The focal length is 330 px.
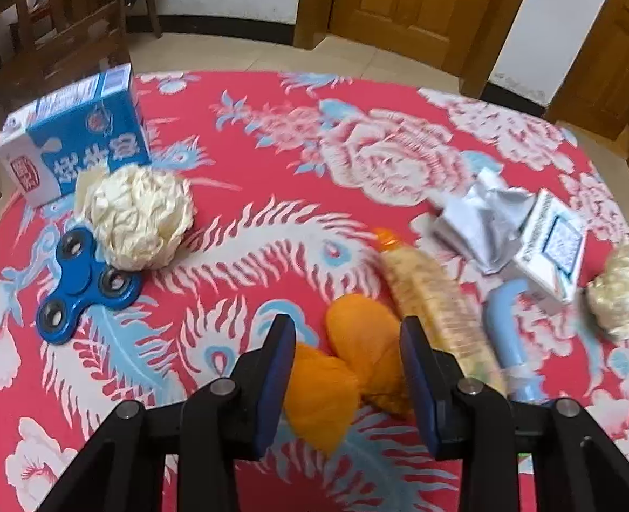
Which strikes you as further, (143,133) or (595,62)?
(595,62)

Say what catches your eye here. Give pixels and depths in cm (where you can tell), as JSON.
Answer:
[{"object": "blue milk carton", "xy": [69, 135]}, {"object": "red flowered tablecloth", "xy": [259, 163], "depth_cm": 21.5}, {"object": "orange crumpled scrap", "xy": [355, 368], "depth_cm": 13.4}, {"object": "cream wad", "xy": [620, 291], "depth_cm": 14.4}, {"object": "yellow snack packet", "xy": [431, 303], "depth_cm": 13.4}, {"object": "blue fidget spinner", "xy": [85, 287], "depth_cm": 14.8}]

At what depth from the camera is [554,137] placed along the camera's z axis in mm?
291

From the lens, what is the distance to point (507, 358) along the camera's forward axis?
0.460ft

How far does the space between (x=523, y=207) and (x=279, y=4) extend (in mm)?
1675

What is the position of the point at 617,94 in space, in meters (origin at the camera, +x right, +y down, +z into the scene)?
(1.852, -0.989, 1.209)

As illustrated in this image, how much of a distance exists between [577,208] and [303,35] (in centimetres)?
162.7

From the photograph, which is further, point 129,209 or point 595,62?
point 595,62

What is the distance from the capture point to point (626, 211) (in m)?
1.10

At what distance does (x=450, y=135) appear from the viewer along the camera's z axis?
0.843 feet

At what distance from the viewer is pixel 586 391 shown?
0.14 m

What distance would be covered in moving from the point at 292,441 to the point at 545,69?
1736 mm

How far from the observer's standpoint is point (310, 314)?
0.16 meters

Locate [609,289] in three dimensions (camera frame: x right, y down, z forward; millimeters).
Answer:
(190, 25, 152)

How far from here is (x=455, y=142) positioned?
0.25m

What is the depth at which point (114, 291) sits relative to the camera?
0.15 meters

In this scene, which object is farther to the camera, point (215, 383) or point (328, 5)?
point (328, 5)

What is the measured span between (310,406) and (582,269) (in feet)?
0.72
